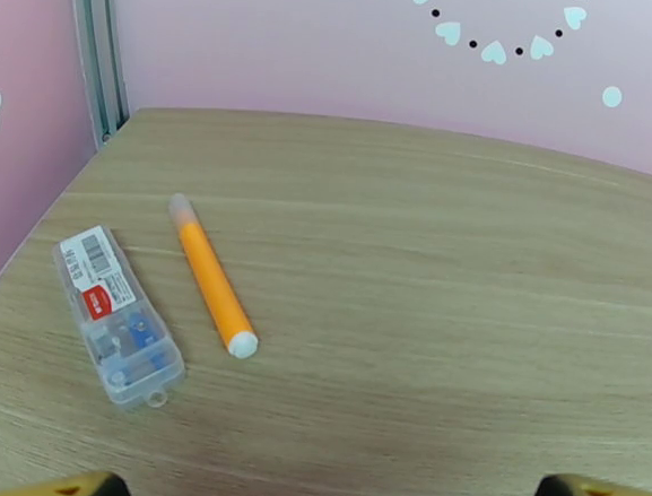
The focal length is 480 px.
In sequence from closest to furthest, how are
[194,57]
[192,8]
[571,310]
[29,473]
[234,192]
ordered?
[29,473], [571,310], [234,192], [192,8], [194,57]

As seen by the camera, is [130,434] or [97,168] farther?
[97,168]

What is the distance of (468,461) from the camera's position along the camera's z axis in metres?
0.188

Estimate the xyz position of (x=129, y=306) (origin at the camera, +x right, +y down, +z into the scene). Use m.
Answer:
(-0.100, 0.029, 0.226)

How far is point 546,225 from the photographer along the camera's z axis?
32.3 cm

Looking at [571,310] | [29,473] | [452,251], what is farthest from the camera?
[452,251]

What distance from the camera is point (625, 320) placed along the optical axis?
0.254 meters

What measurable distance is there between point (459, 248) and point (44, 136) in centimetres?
35.8

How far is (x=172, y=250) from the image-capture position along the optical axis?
0.932 ft

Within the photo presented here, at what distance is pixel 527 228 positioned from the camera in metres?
0.317

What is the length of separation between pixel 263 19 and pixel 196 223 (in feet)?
0.697

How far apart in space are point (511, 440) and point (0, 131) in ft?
1.341

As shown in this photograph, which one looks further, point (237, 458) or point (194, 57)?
point (194, 57)

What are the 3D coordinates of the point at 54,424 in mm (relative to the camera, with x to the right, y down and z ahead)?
(-131, 83, 188)

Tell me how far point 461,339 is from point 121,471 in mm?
181

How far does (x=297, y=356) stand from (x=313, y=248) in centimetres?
8.0

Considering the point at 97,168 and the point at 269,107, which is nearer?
the point at 97,168

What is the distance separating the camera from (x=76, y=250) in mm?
253

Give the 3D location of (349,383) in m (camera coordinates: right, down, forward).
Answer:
(0.011, 0.064, 0.219)

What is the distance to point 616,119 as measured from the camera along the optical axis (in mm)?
384

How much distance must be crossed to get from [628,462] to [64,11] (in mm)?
538

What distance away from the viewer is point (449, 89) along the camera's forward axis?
0.401 m

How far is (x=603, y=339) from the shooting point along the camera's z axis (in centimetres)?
24.2
